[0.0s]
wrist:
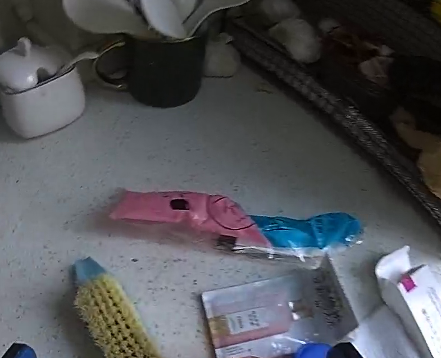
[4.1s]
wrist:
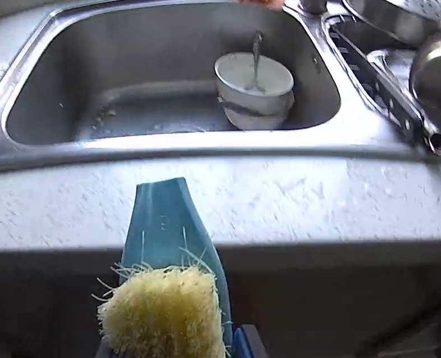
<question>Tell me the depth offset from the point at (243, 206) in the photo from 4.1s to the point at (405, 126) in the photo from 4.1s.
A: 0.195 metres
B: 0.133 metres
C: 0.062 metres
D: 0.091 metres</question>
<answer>C: 0.062 metres</answer>
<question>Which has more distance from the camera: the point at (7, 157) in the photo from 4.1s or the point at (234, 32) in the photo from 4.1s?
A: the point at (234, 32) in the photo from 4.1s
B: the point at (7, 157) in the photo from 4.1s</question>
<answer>A: the point at (234, 32) in the photo from 4.1s</answer>
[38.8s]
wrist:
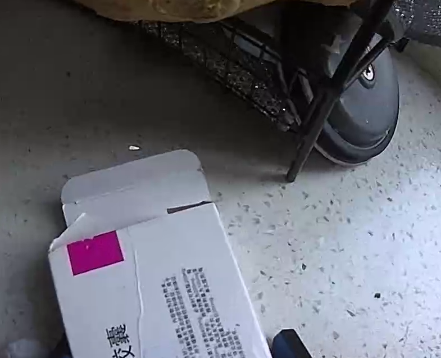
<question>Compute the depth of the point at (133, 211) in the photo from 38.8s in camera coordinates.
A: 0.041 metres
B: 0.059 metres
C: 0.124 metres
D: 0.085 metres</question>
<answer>C: 0.124 metres</answer>
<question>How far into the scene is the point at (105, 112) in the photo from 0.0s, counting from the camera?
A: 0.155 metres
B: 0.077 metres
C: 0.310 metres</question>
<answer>C: 0.310 metres</answer>
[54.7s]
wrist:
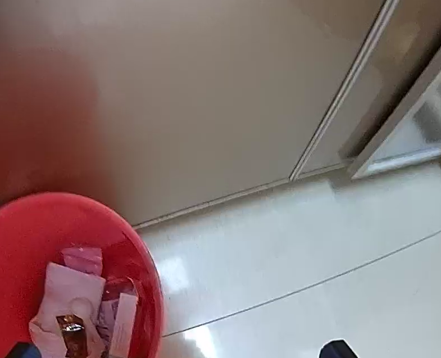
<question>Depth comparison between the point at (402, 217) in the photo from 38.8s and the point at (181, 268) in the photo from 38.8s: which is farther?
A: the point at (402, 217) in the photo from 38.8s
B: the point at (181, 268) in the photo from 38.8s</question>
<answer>A: the point at (402, 217) in the photo from 38.8s</answer>
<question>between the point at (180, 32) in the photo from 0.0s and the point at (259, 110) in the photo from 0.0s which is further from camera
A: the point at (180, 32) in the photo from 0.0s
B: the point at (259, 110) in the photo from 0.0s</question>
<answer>B: the point at (259, 110) in the photo from 0.0s</answer>
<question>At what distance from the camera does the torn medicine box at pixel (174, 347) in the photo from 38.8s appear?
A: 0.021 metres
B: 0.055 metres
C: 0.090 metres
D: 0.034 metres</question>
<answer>C: 0.090 metres</answer>
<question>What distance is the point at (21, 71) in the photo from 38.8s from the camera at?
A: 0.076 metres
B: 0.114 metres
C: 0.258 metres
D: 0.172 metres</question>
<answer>D: 0.172 metres</answer>
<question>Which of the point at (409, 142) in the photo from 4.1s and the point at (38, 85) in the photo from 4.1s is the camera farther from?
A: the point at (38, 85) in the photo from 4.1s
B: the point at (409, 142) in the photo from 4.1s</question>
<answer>A: the point at (38, 85) in the photo from 4.1s</answer>
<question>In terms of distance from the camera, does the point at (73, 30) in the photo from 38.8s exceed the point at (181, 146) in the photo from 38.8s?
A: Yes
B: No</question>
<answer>A: Yes</answer>
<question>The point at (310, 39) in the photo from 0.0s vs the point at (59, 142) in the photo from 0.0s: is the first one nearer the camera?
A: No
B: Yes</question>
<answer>A: No</answer>
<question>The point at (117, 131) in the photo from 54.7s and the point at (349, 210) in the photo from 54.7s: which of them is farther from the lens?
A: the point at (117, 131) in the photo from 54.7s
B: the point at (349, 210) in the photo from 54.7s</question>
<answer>B: the point at (349, 210) in the photo from 54.7s</answer>
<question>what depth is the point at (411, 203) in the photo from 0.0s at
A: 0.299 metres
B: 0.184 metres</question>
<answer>A: 0.299 metres</answer>
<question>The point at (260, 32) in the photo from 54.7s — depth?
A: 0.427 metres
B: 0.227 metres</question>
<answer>B: 0.227 metres</answer>
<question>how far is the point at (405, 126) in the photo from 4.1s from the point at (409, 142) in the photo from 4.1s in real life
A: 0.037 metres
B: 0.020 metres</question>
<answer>B: 0.020 metres</answer>
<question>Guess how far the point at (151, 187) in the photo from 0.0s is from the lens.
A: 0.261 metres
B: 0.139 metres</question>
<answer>A: 0.261 metres</answer>
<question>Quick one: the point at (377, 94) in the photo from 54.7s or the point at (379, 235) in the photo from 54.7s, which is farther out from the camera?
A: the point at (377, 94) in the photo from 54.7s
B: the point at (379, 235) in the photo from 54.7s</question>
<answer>B: the point at (379, 235) in the photo from 54.7s</answer>
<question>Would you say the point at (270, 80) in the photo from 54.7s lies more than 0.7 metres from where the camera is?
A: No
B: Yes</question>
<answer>A: No</answer>
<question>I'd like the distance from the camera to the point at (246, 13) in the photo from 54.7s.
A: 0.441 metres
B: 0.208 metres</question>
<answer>B: 0.208 metres</answer>
